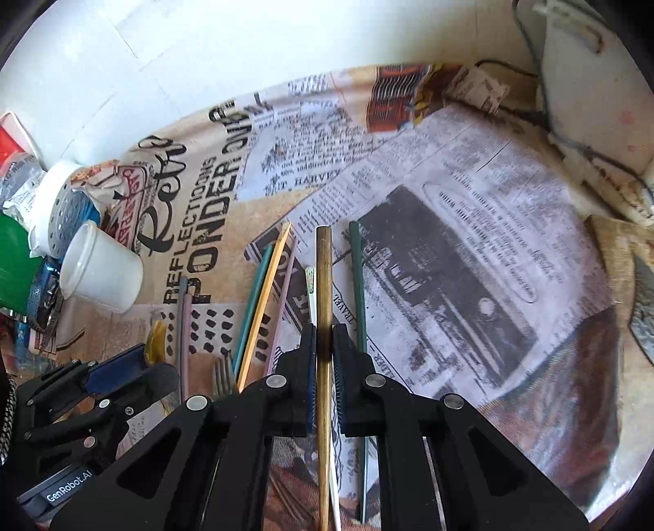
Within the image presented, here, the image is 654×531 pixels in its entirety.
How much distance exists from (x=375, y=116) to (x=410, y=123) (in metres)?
0.044

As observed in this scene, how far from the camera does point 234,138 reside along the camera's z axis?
0.310 m

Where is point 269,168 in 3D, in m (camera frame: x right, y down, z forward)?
(-0.056, -0.112, 0.260)

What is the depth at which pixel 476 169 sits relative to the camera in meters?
0.191

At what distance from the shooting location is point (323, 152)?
0.246 meters

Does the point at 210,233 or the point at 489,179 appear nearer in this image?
the point at 489,179

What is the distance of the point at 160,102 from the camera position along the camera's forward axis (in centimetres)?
25.9

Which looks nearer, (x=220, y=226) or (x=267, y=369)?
(x=267, y=369)

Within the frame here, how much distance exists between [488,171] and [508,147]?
5.8 centimetres

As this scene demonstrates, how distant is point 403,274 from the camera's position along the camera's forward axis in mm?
175

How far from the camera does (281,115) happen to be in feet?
0.978

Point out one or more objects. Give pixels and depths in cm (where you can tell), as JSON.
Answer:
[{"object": "green chopstick", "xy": [357, 281], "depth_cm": 17.9}, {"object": "perforated white holder", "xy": [61, 208]}, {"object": "brown wooden chopstick", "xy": [323, 278], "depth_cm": 12.0}]

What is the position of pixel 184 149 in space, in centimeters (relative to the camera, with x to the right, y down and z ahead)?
(-22.0, -19.7, 33.4)

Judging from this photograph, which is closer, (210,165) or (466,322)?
(466,322)

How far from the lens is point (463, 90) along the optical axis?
21.0 centimetres

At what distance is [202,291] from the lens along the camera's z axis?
0.219 meters

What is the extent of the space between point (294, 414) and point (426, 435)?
0.042 metres

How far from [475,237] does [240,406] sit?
0.190 metres
